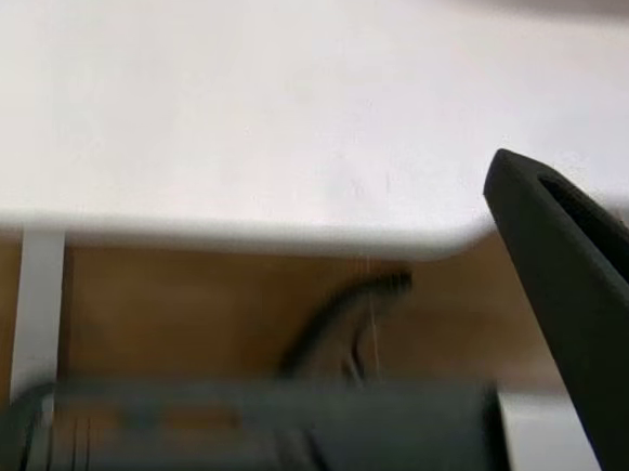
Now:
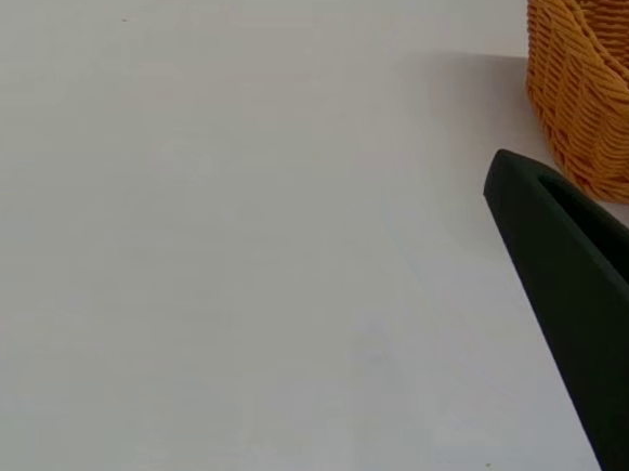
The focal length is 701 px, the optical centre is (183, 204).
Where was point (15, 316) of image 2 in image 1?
out of view
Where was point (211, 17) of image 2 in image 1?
out of view
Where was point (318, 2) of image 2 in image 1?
out of view
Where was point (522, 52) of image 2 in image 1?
out of view
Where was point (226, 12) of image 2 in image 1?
out of view
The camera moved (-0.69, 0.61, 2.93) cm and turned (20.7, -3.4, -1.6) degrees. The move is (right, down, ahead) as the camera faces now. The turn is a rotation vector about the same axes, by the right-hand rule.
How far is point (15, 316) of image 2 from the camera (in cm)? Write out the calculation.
In image 1: out of view, so can't triangulate
Depth ≈ 32.6 cm
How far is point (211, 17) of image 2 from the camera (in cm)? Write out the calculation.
In image 1: out of view, so can't triangulate
Depth ≈ 52.4 cm
